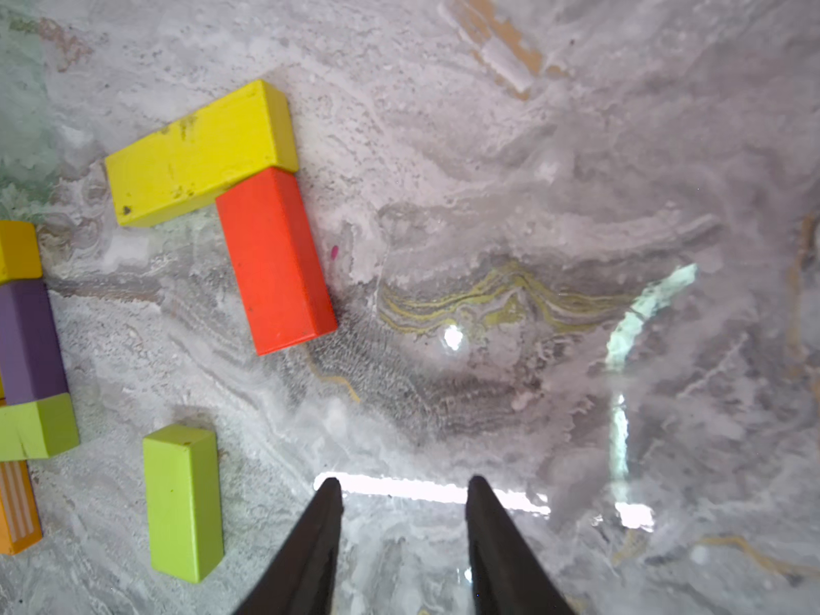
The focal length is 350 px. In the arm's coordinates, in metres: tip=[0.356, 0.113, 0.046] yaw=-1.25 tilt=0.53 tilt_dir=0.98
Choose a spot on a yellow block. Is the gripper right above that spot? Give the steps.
Yellow block: pixel (186, 163)
Where the gripper would land: (433, 445)
Gap right in the image: about -0.096 m
Gap up in the image: about 0.098 m
Image right, in the arm's axes = (cos(yaw), sin(yaw)) = (cos(-1.25), sin(-1.25)) = (0.315, -0.949)
Image up, in the arm's axes = (-sin(yaw), cos(yaw)) = (0.949, 0.315)
Move = gap right * image right + gap up * image up = -0.096 * (0.315, -0.949) + 0.098 * (0.949, 0.315) = (0.063, 0.122) m
New position = tip + move = (0.356, 0.113) + (0.063, 0.122) = (0.419, 0.235) m
Length of the move = sqrt(0.063^2 + 0.122^2) = 0.137 m
Lined up (within 0.02 m)? 0.137 >= 0.02, so no
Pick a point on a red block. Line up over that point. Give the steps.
Red block: pixel (261, 210)
Where the gripper would land: (433, 445)
Gap right in the image: about -0.060 m
Gap up in the image: about 0.080 m
Image right, in the arm's axes = (cos(yaw), sin(yaw)) = (cos(-1.25), sin(-1.25)) = (0.315, -0.949)
Image up, in the arm's axes = (-sin(yaw), cos(yaw)) = (0.949, 0.315)
Move = gap right * image right + gap up * image up = -0.060 * (0.315, -0.949) + 0.080 * (0.949, 0.315) = (0.057, 0.082) m
New position = tip + move = (0.356, 0.113) + (0.057, 0.082) = (0.413, 0.195) m
Length of the move = sqrt(0.057^2 + 0.082^2) = 0.100 m
Lined up to begin with (within 0.02 m)? 0.100 >= 0.02, so no
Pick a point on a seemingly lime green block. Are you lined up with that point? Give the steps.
Seemingly lime green block: pixel (179, 449)
Where the gripper would land: (433, 445)
Gap right in the image: about -0.109 m
Gap up in the image: about -0.013 m
Image right, in the arm's axes = (cos(yaw), sin(yaw)) = (cos(-1.25), sin(-1.25)) = (0.315, -0.949)
Image up, in the arm's axes = (-sin(yaw), cos(yaw)) = (0.949, 0.315)
Move = gap right * image right + gap up * image up = -0.109 * (0.315, -0.949) + (-0.013) * (0.949, 0.315) = (-0.047, 0.099) m
New position = tip + move = (0.356, 0.113) + (-0.047, 0.099) = (0.309, 0.212) m
Length of the move = sqrt((-0.047)^2 + 0.099^2) = 0.110 m
Lined up (within 0.02 m)? 0.110 >= 0.02, so no
